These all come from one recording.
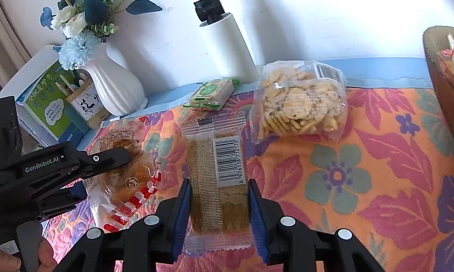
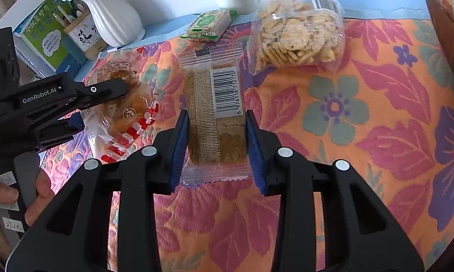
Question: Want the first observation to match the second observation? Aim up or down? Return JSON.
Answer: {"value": "down"}

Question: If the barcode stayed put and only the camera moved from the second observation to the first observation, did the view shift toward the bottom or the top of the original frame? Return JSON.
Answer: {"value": "the top"}

